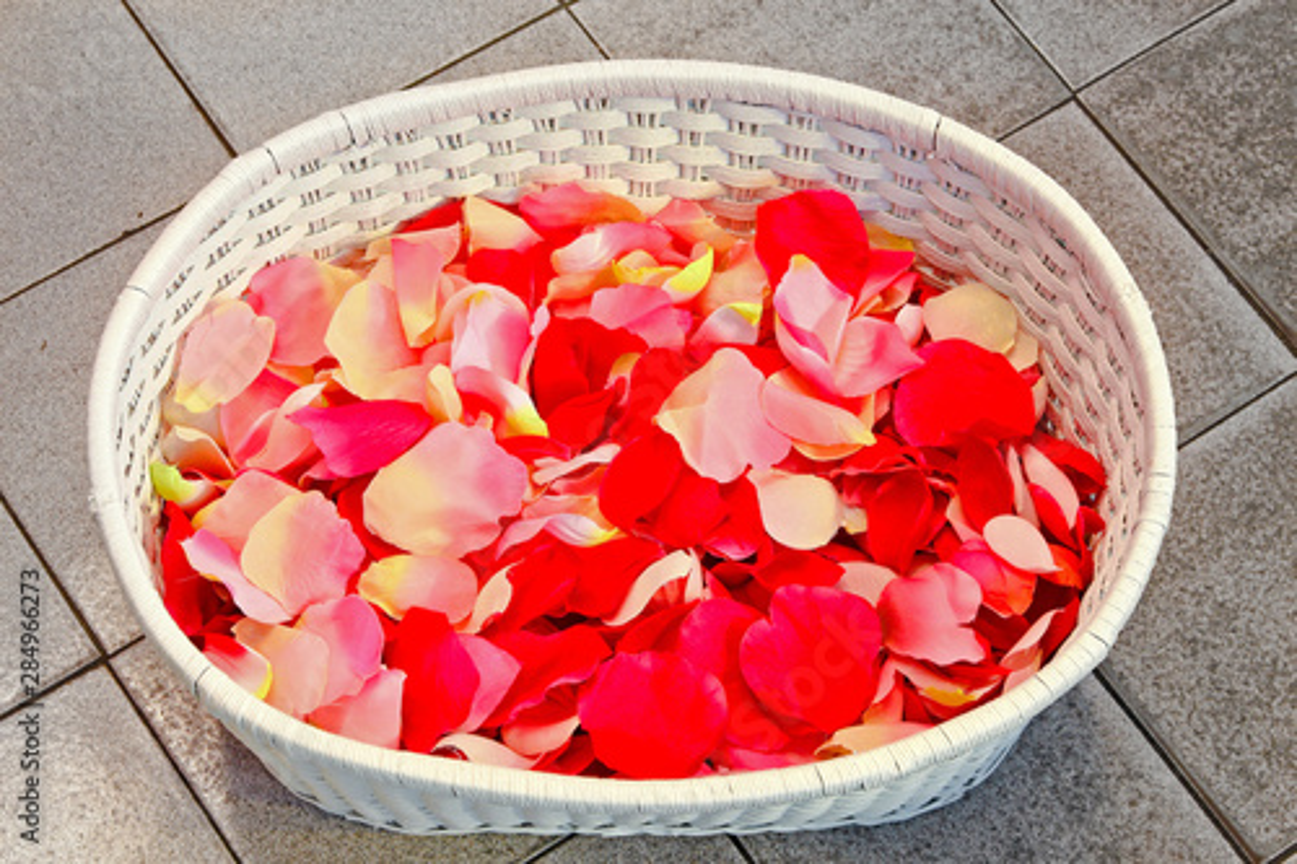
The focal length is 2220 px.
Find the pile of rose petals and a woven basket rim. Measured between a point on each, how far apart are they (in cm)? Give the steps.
Pile of rose petals: pixel (621, 489), depth ≈ 88.8 cm
Woven basket rim: pixel (626, 792), depth ≈ 79.2 cm
Gap across the image ≈ 10.6 cm
Depth gap = 88.8 − 79.2 = 9.6 cm
Straight-line distance = √(gap across the image² + depth gap²) = √(10.6² + 9.6²) = 14.3 cm
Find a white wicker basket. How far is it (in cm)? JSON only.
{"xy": [652, 162], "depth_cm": 95.6}
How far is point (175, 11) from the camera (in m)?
1.105
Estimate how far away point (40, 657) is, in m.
0.976
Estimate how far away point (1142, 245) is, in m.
1.063
